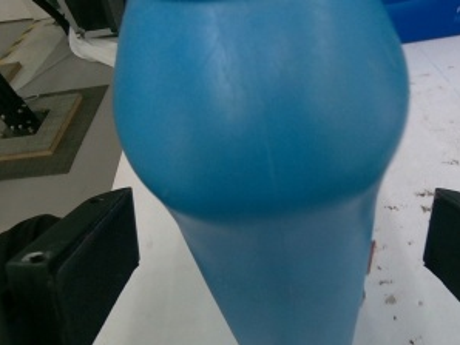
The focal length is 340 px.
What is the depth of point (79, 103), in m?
1.59
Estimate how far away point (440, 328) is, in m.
0.17
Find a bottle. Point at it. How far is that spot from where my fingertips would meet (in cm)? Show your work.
Where the fingertips would meet: at (276, 204), depth ≈ 11.2 cm
Bottle: at (263, 93), depth ≈ 4.3 cm
Ahead = object depth − fingertip depth = 4.3 − 11.2 = -6.9 cm
Right of the fingertips ≈ -0.7 cm
Down from the fingertips ≈ -1.8 cm
Straight-line distance = √(ahead² + right² + down²) = √((-6.9)² + (-0.7)² + (-1.8)²) = 7.2 cm
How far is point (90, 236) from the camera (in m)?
0.07
